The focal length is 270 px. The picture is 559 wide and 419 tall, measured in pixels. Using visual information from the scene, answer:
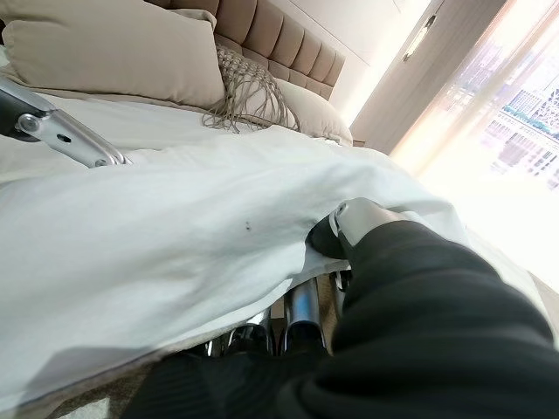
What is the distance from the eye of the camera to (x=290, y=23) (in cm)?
125.3

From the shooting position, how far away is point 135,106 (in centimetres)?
67.4

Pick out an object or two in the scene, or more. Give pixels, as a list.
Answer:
- duvet [175,236]

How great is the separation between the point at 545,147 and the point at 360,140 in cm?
130.1

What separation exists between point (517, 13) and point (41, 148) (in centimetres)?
270.3

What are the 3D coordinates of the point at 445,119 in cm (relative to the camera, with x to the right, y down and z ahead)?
(139.0, -76.3, 222.5)

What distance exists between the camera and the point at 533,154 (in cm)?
191.1

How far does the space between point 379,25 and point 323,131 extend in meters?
1.021

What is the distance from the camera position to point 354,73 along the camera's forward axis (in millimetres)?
1995

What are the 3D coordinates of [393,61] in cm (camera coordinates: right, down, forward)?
(89.8, -114.3, 205.9)

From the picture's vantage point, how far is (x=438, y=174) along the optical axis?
241.9 cm

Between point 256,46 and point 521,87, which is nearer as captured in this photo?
point 256,46

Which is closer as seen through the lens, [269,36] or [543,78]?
[269,36]

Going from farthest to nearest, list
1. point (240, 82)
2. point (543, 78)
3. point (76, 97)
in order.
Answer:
point (543, 78), point (240, 82), point (76, 97)

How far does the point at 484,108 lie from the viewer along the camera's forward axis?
2.033 metres

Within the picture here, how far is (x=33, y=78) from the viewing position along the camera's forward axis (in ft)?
1.762

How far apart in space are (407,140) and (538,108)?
33.91 inches
